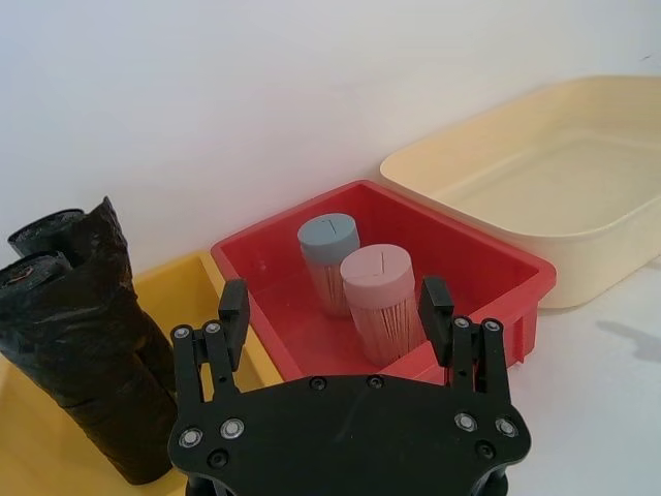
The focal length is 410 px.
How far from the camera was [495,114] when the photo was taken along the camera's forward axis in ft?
1.766

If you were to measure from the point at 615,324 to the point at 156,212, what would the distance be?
40.8 cm

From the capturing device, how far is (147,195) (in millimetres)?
367

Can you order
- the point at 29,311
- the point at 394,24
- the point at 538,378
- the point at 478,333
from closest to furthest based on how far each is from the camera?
the point at 478,333 < the point at 29,311 < the point at 538,378 < the point at 394,24

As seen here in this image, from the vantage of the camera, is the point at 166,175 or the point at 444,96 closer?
the point at 166,175

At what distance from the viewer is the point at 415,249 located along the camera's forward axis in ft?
1.325

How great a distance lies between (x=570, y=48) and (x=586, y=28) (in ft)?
0.124

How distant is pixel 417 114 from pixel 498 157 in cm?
14.2

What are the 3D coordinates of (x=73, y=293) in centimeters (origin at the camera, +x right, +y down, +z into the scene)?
(-14.2, 2.5, 22.4)

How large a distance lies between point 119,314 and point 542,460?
278 mm

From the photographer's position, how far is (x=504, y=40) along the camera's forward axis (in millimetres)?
533

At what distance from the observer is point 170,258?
0.398m

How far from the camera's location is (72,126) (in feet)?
1.052

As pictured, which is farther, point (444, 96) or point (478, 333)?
point (444, 96)

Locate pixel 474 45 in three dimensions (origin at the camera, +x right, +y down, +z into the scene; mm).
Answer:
(184, -259, 512)

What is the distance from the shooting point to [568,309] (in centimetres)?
34.9

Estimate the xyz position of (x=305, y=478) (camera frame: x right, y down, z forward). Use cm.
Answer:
(-0.6, 5.3, 9.3)

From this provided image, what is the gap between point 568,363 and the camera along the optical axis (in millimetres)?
306

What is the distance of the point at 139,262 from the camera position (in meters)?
0.384

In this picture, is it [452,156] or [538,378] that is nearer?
[538,378]

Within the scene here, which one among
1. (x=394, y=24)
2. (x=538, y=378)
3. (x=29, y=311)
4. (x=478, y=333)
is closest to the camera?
(x=478, y=333)

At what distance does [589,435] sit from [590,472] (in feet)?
0.082

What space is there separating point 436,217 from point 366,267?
0.102m
